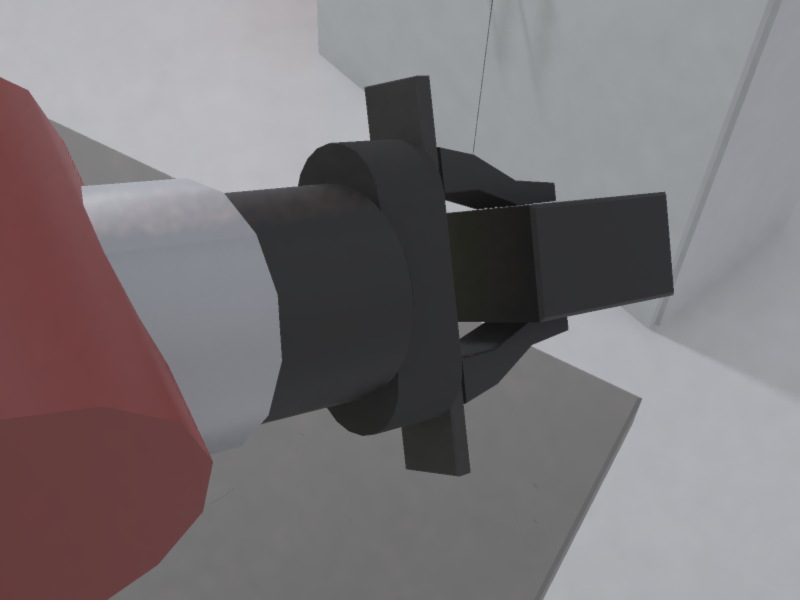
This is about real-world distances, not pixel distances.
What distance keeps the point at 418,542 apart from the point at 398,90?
0.782 feet

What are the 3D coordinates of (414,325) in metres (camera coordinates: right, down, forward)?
(0.004, 0.007, 0.337)

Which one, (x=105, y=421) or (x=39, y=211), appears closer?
(x=105, y=421)

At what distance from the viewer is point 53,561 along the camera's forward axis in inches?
9.91

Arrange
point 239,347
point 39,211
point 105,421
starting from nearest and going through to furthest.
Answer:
point 105,421
point 39,211
point 239,347

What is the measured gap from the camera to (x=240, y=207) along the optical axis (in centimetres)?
30.1

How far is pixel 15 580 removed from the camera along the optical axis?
25.0cm

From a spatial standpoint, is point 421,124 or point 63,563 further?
point 421,124

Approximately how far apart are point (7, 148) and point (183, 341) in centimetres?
5.6

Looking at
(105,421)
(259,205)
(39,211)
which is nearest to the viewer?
(105,421)

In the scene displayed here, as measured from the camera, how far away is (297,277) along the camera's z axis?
295 mm

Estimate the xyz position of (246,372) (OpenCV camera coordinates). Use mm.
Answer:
(-36, 17, 280)

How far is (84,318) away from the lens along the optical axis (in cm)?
23.3

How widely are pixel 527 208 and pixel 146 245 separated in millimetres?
138

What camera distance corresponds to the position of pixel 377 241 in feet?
1.037

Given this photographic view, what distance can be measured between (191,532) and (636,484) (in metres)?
1.096

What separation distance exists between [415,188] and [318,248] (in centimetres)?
4.8

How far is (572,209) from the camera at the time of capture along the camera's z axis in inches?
14.81

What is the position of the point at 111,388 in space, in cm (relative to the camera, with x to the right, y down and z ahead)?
(-5.4, 1.7, 22.3)

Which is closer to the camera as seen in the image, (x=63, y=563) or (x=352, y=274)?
(x=63, y=563)

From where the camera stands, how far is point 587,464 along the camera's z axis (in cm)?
54.8

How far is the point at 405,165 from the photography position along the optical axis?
340 mm

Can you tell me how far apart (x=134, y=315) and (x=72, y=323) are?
25mm
